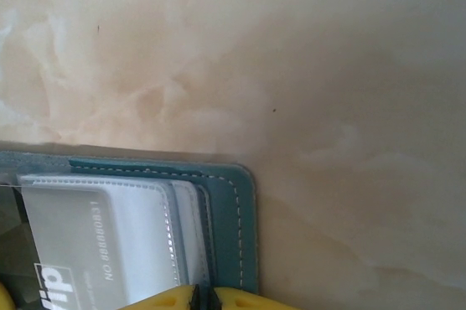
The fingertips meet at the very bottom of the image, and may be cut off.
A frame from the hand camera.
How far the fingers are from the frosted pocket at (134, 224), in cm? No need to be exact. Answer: 3 cm.
